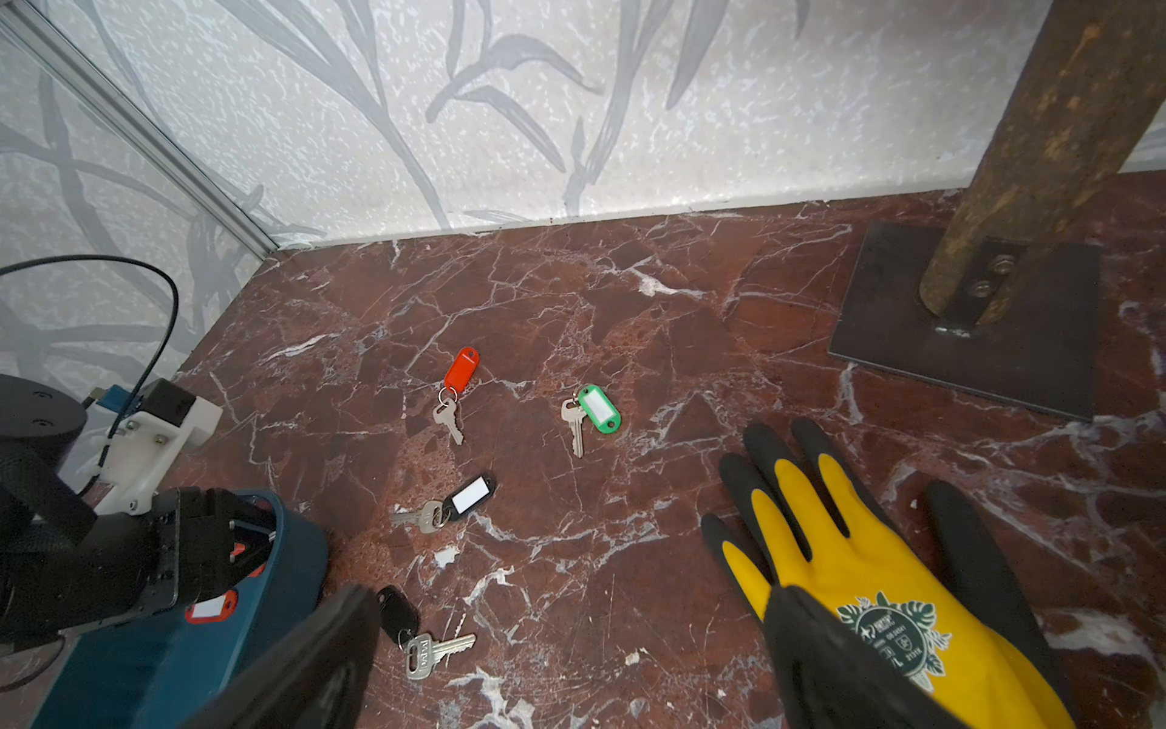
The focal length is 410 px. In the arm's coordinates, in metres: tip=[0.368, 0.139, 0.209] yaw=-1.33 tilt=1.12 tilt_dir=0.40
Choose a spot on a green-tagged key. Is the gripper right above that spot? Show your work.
Green-tagged key: at (601, 411)
Where the gripper would land: (673, 659)
Gap right in the image ~ -0.037 m
Gap up in the image ~ 0.165 m
Image right, in the arm's axes = (cos(yaw), sin(yaw)) = (cos(-1.33), sin(-1.33)) = (0.238, -0.971)
Image up, in the arm's axes = (-sin(yaw), cos(yaw)) = (0.971, 0.238)
Move = gap right * image right + gap up * image up = -0.037 * (0.238, -0.971) + 0.165 * (0.971, 0.238) = (0.151, 0.075) m
Target = tip + move = (0.368, 0.139) + (0.151, 0.075) = (0.519, 0.214) m
Distance to move = sqrt(0.151**2 + 0.075**2) = 0.169 m
Lined up (within 0.02 m)? 0.169 >= 0.02, so no
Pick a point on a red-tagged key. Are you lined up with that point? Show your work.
Red-tagged key: at (463, 368)
Where the gripper would land: (673, 659)
Gap right in the image ~ -0.175 m
Gap up in the image ~ 0.228 m
Image right, in the arm's axes = (cos(yaw), sin(yaw)) = (cos(-1.33), sin(-1.33)) = (0.238, -0.971)
Image up, in the arm's axes = (-sin(yaw), cos(yaw)) = (0.971, 0.238)
Move = gap right * image right + gap up * image up = -0.175 * (0.238, -0.971) + 0.228 * (0.971, 0.238) = (0.180, 0.224) m
Target = tip + move = (0.368, 0.139) + (0.180, 0.224) = (0.548, 0.363) m
Distance to move = sqrt(0.180**2 + 0.224**2) = 0.287 m
Lined up (within 0.02 m)? 0.287 >= 0.02, so no
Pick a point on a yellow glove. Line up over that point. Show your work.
Yellow glove: at (840, 555)
Where the gripper would land: (673, 659)
Gap right in the image ~ 0.101 m
Gap up in the image ~ 0.042 m
Image right, in the arm's axes = (cos(yaw), sin(yaw)) = (cos(-1.33), sin(-1.33)) = (0.238, -0.971)
Image up, in the arm's axes = (-sin(yaw), cos(yaw)) = (0.971, 0.238)
Move = gap right * image right + gap up * image up = 0.101 * (0.238, -0.971) + 0.042 * (0.971, 0.238) = (0.065, -0.088) m
Target = tip + move = (0.368, 0.139) + (0.065, -0.088) = (0.433, 0.051) m
Distance to move = sqrt(0.065**2 + (-0.088)**2) = 0.109 m
Lined up before moving (within 0.02 m)? 0.109 >= 0.02, so no
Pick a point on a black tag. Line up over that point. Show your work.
Black tag: at (480, 487)
Where the gripper would land: (673, 659)
Gap right in the image ~ -0.144 m
Gap up in the image ~ 0.114 m
Image right, in the arm's axes = (cos(yaw), sin(yaw)) = (cos(-1.33), sin(-1.33)) = (0.238, -0.971)
Image up, in the arm's axes = (-sin(yaw), cos(yaw)) = (0.971, 0.238)
Move = gap right * image right + gap up * image up = -0.144 * (0.238, -0.971) + 0.114 * (0.971, 0.238) = (0.076, 0.167) m
Target = tip + move = (0.368, 0.139) + (0.076, 0.167) = (0.444, 0.306) m
Distance to move = sqrt(0.076**2 + 0.167**2) = 0.183 m
Lined up before moving (within 0.02 m)? 0.183 >= 0.02, so no
